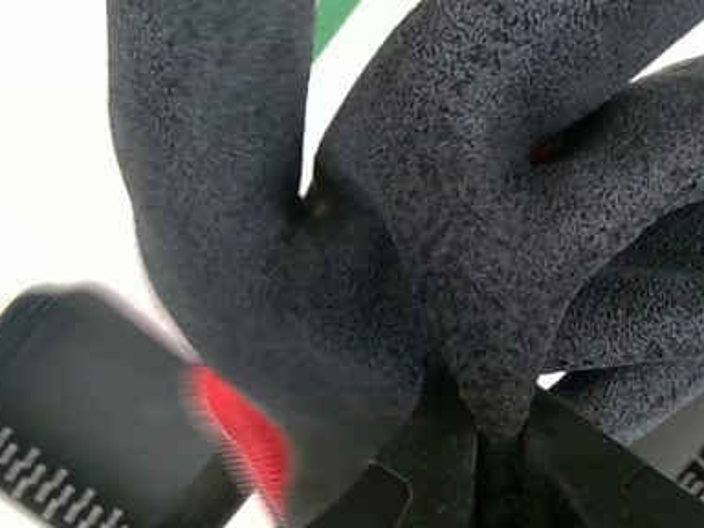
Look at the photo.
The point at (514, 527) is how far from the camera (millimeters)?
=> It's about 85 millimeters away.
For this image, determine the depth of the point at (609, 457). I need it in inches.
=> The point at (609, 457) sits about 2.8 inches away.
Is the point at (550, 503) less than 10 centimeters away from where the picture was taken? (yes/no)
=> Yes
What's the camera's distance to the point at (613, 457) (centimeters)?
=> Somewhere near 7.2 centimeters.
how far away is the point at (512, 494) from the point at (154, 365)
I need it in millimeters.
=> Straight line: 366 millimeters.
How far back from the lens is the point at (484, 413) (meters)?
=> The point at (484, 413) sits about 0.087 meters away.
